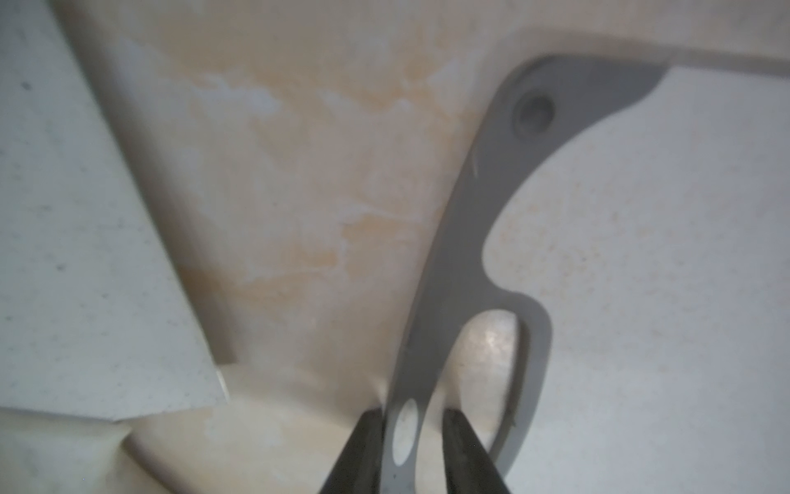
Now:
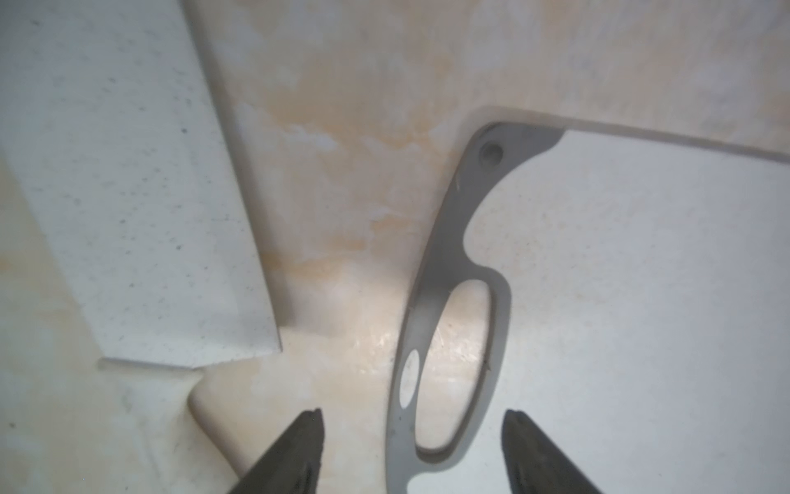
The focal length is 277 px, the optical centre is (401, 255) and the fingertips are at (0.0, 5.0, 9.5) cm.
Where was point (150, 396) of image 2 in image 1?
[61, 457]
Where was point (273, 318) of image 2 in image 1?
[211, 360]
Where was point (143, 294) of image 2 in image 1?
[27, 330]
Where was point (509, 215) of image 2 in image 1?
[557, 216]
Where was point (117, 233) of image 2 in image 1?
out of view
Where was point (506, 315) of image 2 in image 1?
[543, 358]
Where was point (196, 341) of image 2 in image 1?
[113, 389]
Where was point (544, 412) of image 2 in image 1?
[589, 482]
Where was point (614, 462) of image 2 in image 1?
out of view
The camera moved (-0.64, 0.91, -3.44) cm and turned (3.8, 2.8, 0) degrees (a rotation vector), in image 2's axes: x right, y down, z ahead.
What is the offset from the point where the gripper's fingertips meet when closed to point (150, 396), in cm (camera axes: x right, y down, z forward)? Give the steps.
Match in image 1: (61, 457)
Lens distortion: small
Corrected for the turn = (61, 457) rotated by (-3.8, -2.8, 0) degrees = (4, 502)
Parallax in x = 4 − 150 = -146 px
Pixels from centre = 4 − 401 = -397 px
Depth = (focal length × move right − pixels from centre × move ahead) / parallax = (277 × (-0.64) − (-397) × (-3.44)) / (-146) = (-177.28 − 1365.68) / (-146) = -1542.96 / (-146) = 10.6 cm
Right of the camera ≈ -9.7 cm
Down from the camera ≈ 5.0 cm
From the fingertips = (right, down, depth) − fingertips = (-9.7, 5.0, 10.6) − (0.0, 5.0, 9.5) = (-9.7, 0.0, 1.1) cm
If I closed now, would that point be between the fingertips? no
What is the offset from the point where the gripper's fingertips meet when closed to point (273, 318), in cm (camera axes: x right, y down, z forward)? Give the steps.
Match in image 1: (211, 360)
Lens distortion: small
Corrected for the turn = (211, 360) rotated by (-3.8, -2.8, 0) degrees = (184, 386)
Parallax in x = 184 − 273 = -89 px
Pixels from centre = 184 − 401 = -217 px
Depth = (focal length × move right − pixels from centre × move ahead) / parallax = (277 × (-0.64) − (-217) × (-3.44)) / (-89) = (-177.28 − 746.48) / (-89) = -923.76 / (-89) = 10.4 cm
Right of the camera ≈ -4.8 cm
Down from the camera ≈ 2.2 cm
From the fingertips = (right, down, depth) − fingertips = (-4.8, 2.2, 10.4) − (0.0, 5.0, 9.5) = (-4.8, -2.8, 0.9) cm
If I closed now, would that point be between the fingertips? no
